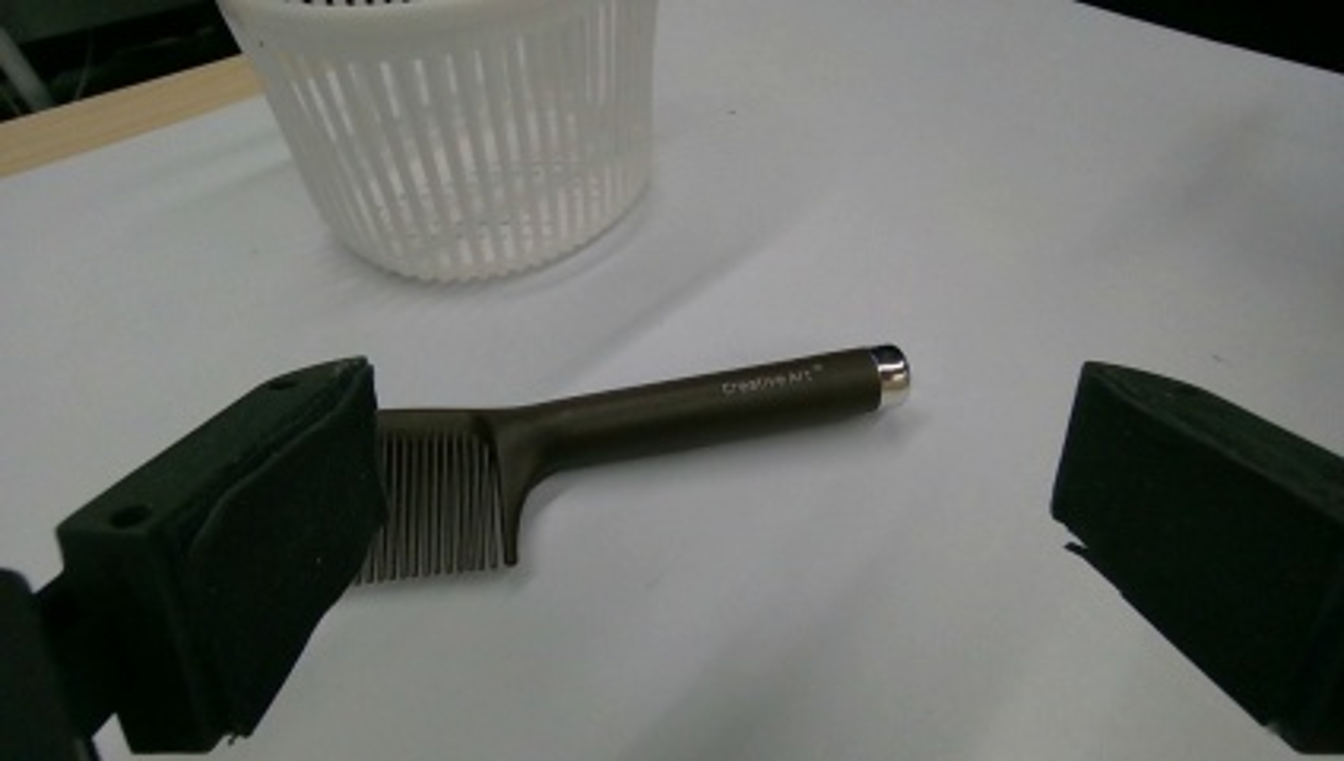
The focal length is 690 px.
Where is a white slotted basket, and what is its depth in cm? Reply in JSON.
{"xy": [461, 106], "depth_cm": 18.0}
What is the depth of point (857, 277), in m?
0.244
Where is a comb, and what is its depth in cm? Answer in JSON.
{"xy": [467, 458], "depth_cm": 17.5}
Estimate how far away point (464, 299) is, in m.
0.226
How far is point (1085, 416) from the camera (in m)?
0.083
